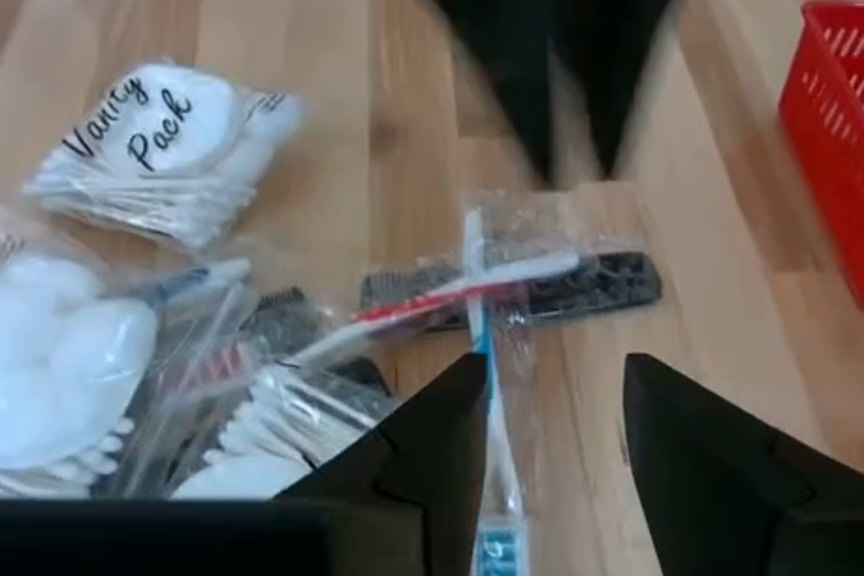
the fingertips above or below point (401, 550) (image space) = above
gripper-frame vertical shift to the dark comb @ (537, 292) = 0.041 m down
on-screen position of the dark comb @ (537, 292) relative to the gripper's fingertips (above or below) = above
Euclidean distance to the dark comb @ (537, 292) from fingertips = 0.146 m
